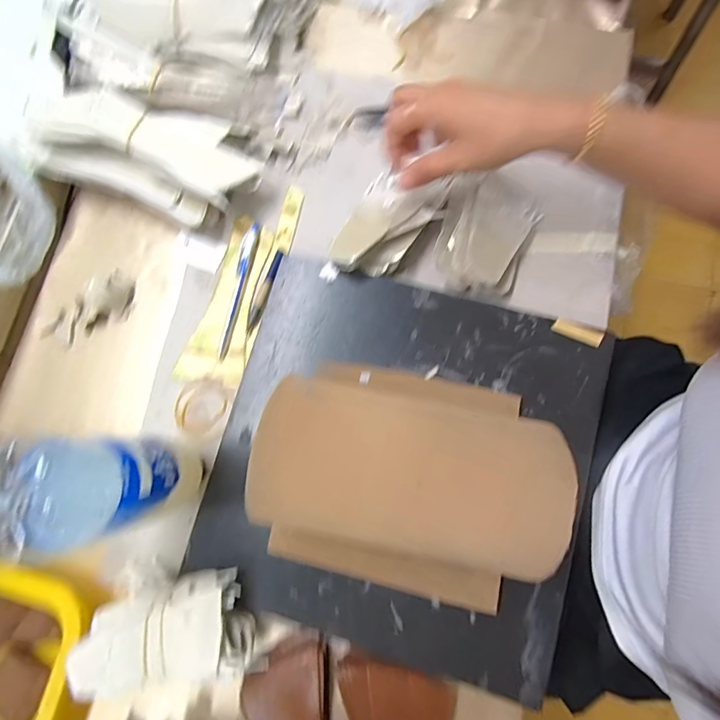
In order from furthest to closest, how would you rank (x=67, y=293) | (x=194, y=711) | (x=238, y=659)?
(x=67, y=293), (x=194, y=711), (x=238, y=659)

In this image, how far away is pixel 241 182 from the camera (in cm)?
40.5

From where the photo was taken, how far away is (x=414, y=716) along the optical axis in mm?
344

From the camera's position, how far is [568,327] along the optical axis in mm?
385

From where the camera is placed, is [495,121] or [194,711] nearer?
[495,121]

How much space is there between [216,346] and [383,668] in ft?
1.022

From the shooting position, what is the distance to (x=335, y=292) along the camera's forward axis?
40.3 centimetres

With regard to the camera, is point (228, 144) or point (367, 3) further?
point (367, 3)

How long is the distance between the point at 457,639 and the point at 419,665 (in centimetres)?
3.5

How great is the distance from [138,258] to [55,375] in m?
0.136

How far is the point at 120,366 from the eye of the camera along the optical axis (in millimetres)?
419

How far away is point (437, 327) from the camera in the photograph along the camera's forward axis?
1.286 feet

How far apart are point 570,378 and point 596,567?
6.01 inches

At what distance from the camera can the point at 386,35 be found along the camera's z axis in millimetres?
471

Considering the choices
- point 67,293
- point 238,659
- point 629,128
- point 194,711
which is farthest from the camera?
point 67,293

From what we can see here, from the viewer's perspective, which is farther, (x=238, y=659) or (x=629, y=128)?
(x=238, y=659)

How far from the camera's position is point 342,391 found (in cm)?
31.9

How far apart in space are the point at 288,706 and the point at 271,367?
276 millimetres

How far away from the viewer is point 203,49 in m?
0.449

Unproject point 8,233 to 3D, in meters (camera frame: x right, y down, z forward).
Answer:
(-0.335, -0.120, 0.423)

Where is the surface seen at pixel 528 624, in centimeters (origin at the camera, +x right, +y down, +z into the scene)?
(12.9, 20.2, 34.0)

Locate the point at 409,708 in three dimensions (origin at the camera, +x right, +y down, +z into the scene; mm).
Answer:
(38, 271, 347)

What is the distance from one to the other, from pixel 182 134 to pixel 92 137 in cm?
7.7
